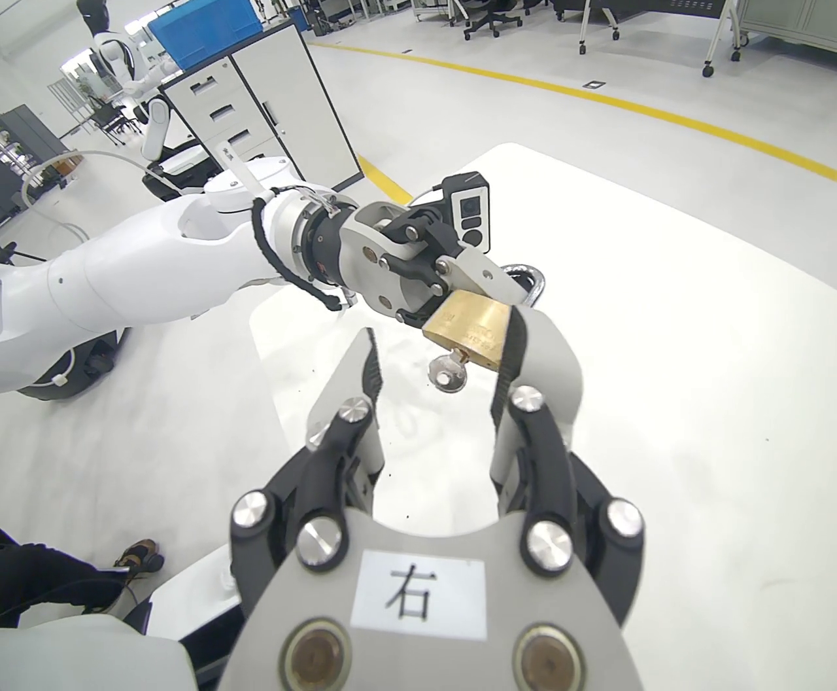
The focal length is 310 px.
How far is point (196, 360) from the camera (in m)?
1.60
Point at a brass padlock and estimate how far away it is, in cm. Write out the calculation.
Position in the image: (468, 326)
Endpoints: (458, 352), (481, 295)
Size in pixels = √((481 - 458)² + (352 - 295)²) = 61 px
Physical size ≈ 3.2 cm
Distance = focal length × physical size / size in pixels = 310 × 3.2 / 61 = 16.3 cm
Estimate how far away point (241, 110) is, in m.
1.67
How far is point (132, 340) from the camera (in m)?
1.90
